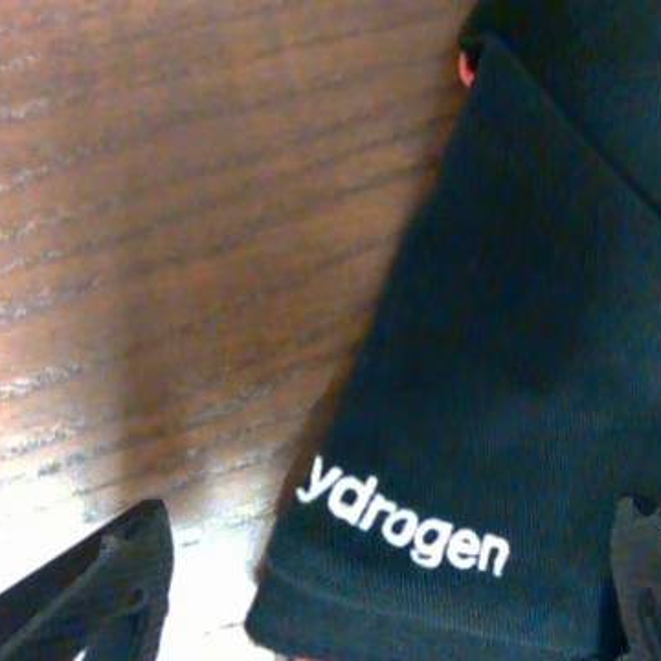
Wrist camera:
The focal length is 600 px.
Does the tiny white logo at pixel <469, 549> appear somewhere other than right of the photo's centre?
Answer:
No
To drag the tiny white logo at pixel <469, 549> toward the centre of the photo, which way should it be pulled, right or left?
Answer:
Left
